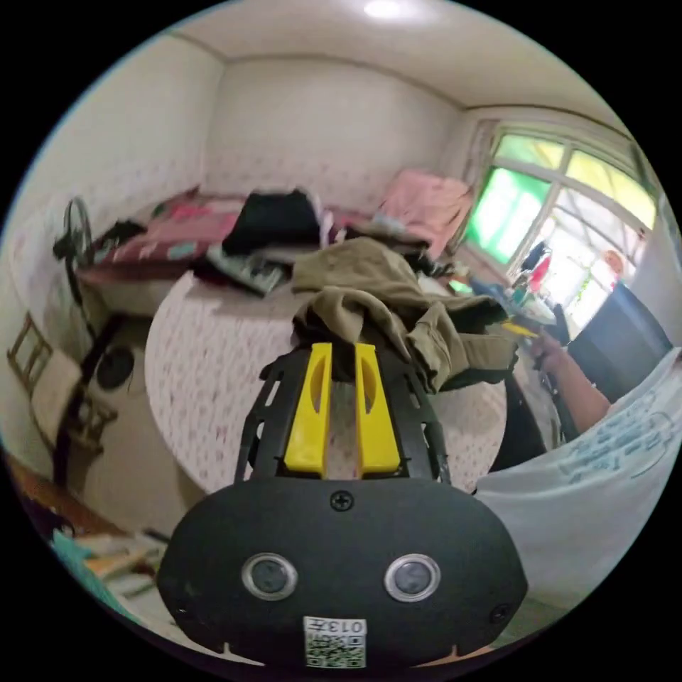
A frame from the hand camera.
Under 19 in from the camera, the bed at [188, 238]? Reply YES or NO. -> NO
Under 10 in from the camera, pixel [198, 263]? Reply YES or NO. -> NO
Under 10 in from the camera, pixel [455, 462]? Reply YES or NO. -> NO
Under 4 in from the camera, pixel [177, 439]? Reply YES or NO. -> NO
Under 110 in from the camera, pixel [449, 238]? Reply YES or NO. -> YES
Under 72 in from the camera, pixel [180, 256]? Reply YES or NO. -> YES
